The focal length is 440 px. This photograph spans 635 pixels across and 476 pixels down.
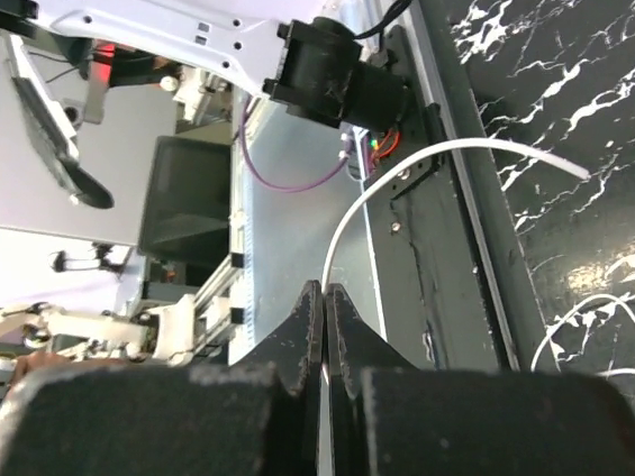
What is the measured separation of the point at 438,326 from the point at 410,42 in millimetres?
300

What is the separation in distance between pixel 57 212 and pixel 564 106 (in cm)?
139.9

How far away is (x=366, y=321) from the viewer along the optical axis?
0.337 ft

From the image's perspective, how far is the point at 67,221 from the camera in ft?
4.394

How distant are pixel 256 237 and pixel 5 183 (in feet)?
3.087

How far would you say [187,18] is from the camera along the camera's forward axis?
0.354m

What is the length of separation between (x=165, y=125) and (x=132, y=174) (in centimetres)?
18.8

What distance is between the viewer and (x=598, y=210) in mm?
270

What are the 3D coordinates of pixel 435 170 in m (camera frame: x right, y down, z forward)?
(0.109, -0.063, 0.403)

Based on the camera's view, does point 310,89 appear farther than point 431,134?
No

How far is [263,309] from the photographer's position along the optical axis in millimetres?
711

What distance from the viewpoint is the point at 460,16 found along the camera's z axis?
1.345 ft

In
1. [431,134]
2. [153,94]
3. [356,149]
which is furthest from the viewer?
[153,94]

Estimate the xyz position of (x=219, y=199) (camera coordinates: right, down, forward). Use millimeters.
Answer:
(-303, -121, 1376)

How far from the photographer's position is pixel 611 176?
265 millimetres

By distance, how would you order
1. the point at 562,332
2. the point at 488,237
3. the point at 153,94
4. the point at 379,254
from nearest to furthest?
the point at 562,332, the point at 488,237, the point at 379,254, the point at 153,94

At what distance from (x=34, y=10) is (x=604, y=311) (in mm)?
445

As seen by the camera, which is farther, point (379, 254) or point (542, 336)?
point (379, 254)

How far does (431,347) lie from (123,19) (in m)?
0.363

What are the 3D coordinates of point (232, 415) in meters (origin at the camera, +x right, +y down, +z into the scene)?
(-0.007, 0.016, 0.039)

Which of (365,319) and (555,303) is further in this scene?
(555,303)

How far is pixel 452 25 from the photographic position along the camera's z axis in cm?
41.9

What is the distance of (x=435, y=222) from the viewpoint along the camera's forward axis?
0.394 meters
